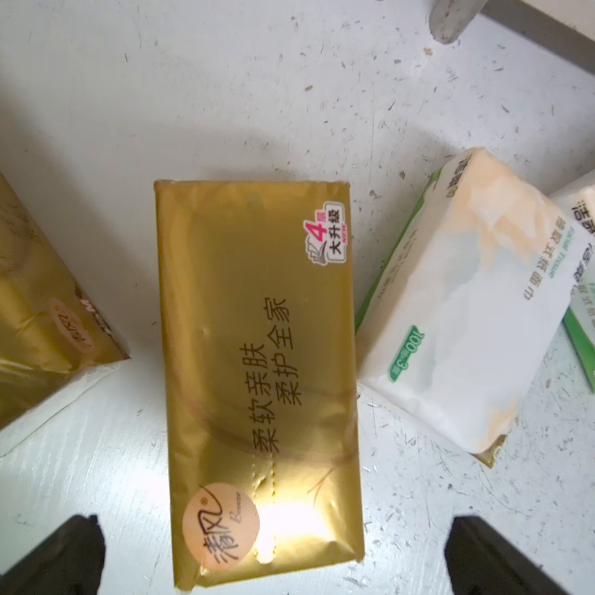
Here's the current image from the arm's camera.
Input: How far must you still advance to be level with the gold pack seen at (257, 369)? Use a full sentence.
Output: In the pointing direction, the distance still to close between the jaws and the gold pack seen at (257, 369) is 62 mm.
